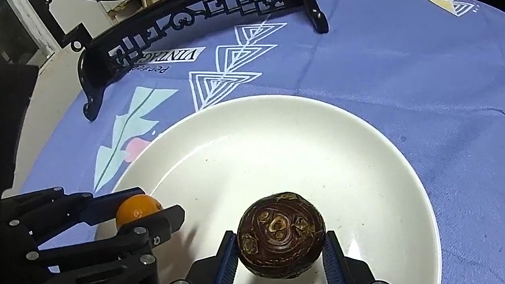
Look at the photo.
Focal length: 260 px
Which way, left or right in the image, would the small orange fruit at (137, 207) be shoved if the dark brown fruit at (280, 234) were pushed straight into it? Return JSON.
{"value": "left"}

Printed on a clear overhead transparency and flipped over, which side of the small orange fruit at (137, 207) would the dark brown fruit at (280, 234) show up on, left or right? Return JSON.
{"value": "left"}

